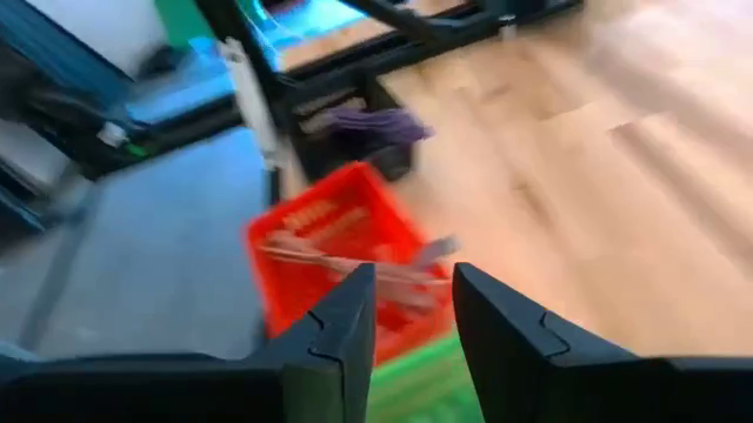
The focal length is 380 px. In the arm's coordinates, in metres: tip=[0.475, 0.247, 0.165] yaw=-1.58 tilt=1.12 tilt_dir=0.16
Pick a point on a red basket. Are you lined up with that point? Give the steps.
Red basket: pixel (380, 235)
Spot straight below the gripper: (496, 420)
Offset right in the image ≈ -0.067 m
Offset up in the image ≈ 0.142 m
Image right, in the arm's axes = (cos(yaw), sin(yaw)) = (cos(-1.58), sin(-1.58)) = (-0.009, -1.000)
Image up, in the arm's axes = (-sin(yaw), cos(yaw)) = (1.000, -0.009)
Move = offset right * image right + offset up * image up = -0.067 * (-0.009, -1.000) + 0.142 * (1.000, -0.009) = (0.143, 0.066) m
New position = tip + move = (0.475, 0.247) + (0.143, 0.066) = (0.618, 0.313) m
Length of the move = sqrt(0.143^2 + 0.066^2) = 0.157 m
Lined up (within 0.02 m)? 0.157 >= 0.02, so no
